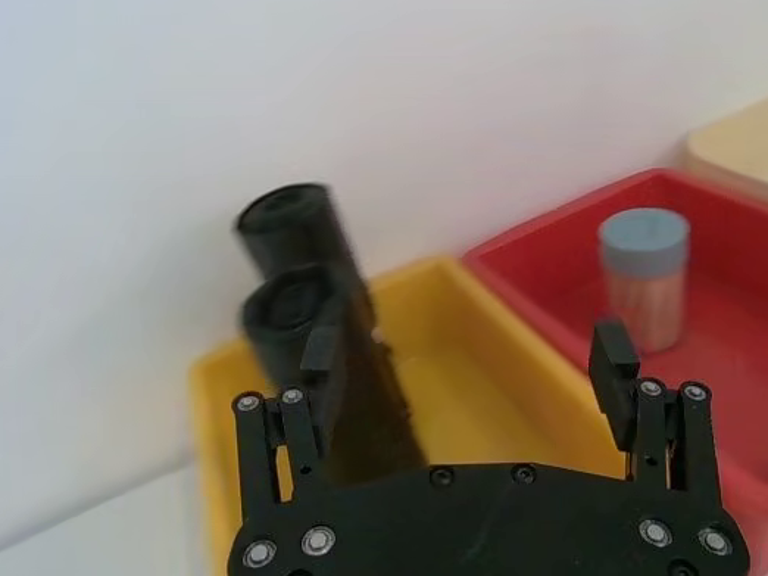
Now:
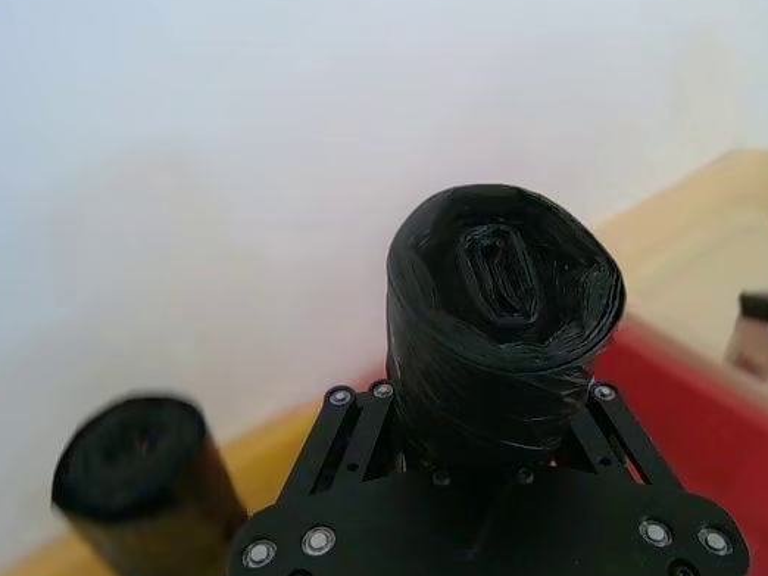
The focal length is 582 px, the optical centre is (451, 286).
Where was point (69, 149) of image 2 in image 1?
[249, 25]
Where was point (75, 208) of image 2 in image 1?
[255, 68]
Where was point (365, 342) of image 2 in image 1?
[479, 205]
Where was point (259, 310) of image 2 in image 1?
[386, 162]
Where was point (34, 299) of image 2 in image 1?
[234, 134]
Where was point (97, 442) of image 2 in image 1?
[265, 206]
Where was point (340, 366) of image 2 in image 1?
[458, 223]
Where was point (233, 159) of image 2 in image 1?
[356, 35]
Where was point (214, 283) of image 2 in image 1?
[350, 135]
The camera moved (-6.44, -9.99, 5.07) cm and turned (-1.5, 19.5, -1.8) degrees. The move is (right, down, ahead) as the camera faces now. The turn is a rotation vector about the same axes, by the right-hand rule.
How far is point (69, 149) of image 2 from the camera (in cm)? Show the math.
In image 1: (249, 25)
Lens distortion: small
Corrected for the turn = (249, 25) rotated by (1.5, -19.5, 1.8) degrees = (-8, -62)
Shift in y = -62 - 149 = -211 px
Pixels from centre = -62 - 286 = -348 px
Depth = (focal length * move down - pixels from centre * move ahead) / shift = (582 * (-9.99) - (-348) * 5.07) / (-211) = (-5814.18 - (-1764.36)) / (-211) = -4049.82 / (-211) = 19.2 cm
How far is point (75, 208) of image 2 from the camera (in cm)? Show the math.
In image 1: (255, 68)
Lens distortion: small
Corrected for the turn = (255, 68) rotated by (1.5, -19.5, 1.8) degrees = (0, -7)
Shift in y = -7 - 208 = -215 px
Pixels from centre = -7 - 286 = -293 px
Depth = (focal length * move down - pixels from centre * move ahead) / shift = (582 * (-9.99) - (-293) * 5.07) / (-215) = (-5814.18 - (-1485.51)) / (-215) = -4328.67 / (-215) = 20.1 cm
